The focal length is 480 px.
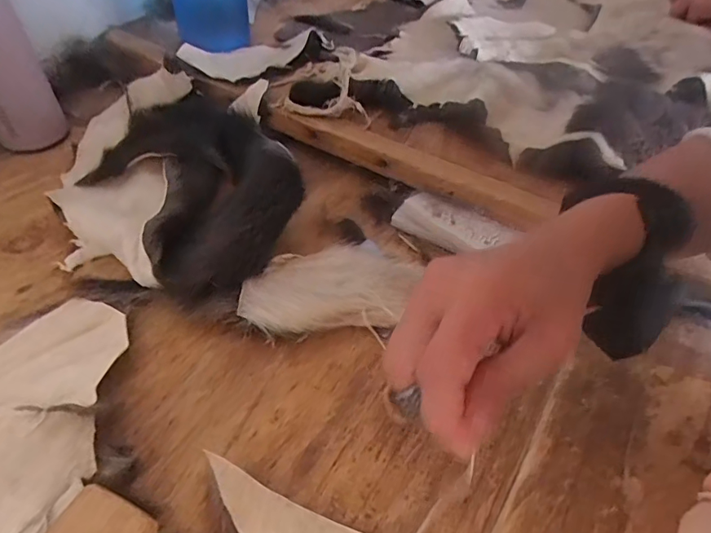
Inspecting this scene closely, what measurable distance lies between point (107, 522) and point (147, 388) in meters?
0.112

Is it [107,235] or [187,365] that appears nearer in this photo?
[187,365]

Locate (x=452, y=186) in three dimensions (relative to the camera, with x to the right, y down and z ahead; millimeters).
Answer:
(87, -72, 432)

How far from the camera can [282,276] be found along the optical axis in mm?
367

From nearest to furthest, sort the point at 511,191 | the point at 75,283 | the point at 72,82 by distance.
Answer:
the point at 75,283 → the point at 511,191 → the point at 72,82

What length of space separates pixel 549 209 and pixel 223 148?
0.300 metres

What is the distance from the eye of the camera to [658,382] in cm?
34.9

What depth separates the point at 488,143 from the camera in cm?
45.7

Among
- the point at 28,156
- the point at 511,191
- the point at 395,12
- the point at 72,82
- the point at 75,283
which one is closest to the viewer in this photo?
the point at 75,283

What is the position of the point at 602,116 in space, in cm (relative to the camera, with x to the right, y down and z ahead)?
(21.5, -13.1, 42.0)

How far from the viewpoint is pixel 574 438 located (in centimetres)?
31.7

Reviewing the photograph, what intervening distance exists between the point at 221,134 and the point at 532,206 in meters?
0.290

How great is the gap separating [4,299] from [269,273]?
0.681ft

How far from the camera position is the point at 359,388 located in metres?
0.329

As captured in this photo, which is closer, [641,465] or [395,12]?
[641,465]

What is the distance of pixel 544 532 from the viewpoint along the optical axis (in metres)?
0.279

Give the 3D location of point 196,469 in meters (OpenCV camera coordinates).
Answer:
(-0.095, 0.121, 0.289)

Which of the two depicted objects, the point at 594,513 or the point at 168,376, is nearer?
the point at 594,513

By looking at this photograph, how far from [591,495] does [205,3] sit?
596 millimetres

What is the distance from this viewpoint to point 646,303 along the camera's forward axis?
0.996 ft

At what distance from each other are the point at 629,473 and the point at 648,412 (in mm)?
50

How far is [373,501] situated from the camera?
283mm

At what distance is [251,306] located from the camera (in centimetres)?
34.4
